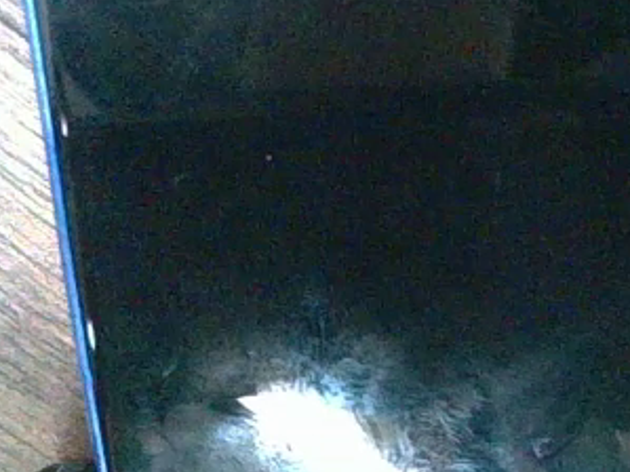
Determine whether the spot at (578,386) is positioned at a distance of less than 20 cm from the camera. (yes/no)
Yes.

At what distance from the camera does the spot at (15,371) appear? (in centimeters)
About 9.5 cm.

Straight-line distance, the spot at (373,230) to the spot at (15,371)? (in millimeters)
About 45 mm.

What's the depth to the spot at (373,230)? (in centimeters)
About 7.5 cm.

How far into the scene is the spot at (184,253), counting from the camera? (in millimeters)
About 77 mm.

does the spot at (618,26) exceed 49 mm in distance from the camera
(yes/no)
Yes.

